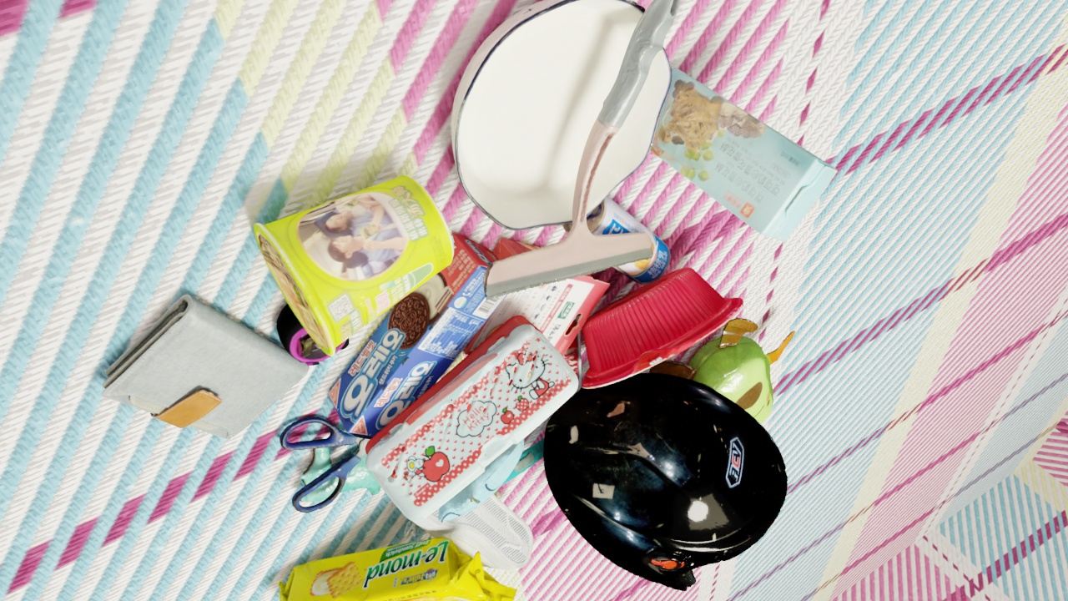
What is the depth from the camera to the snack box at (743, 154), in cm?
67.7
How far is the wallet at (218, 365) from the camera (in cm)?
62.7
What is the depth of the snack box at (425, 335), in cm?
71.1
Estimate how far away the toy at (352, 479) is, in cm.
79.4
